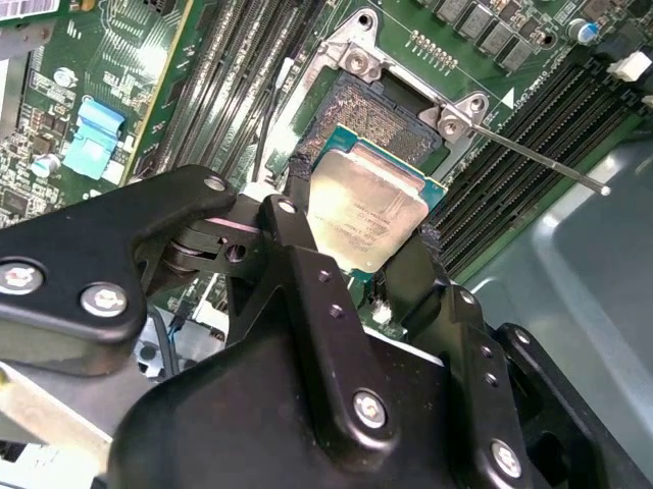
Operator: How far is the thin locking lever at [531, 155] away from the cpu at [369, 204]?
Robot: 0.054 m
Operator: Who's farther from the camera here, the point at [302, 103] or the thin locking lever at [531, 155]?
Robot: The point at [302, 103]
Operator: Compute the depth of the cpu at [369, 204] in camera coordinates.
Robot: 0.142 m
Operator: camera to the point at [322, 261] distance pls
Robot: 0.090 m
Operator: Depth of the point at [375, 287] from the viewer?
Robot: 0.213 m
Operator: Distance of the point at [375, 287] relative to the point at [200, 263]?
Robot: 0.127 m
